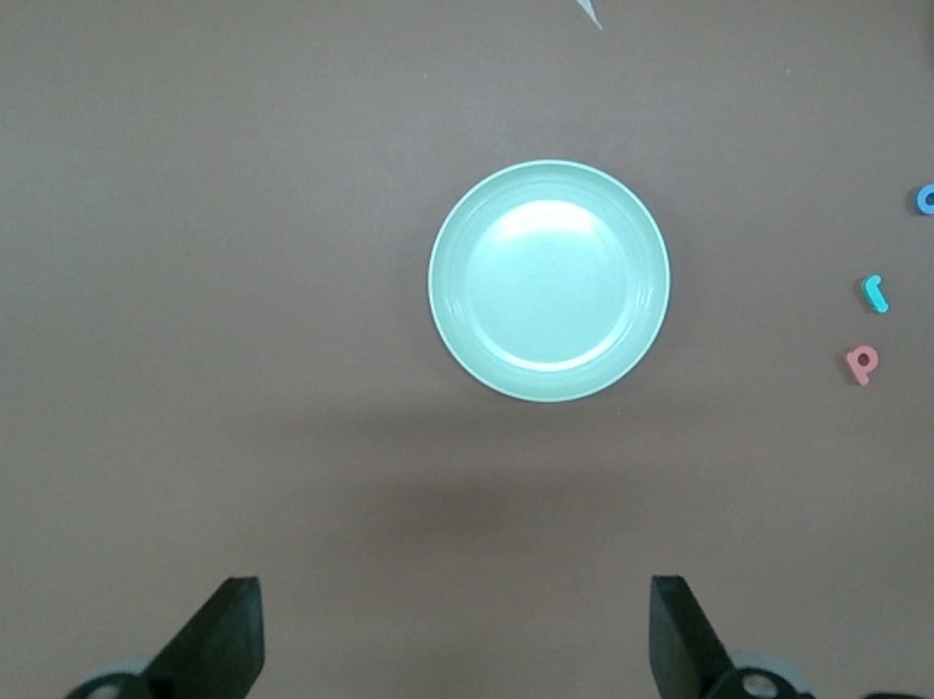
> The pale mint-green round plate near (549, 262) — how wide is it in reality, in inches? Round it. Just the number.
8
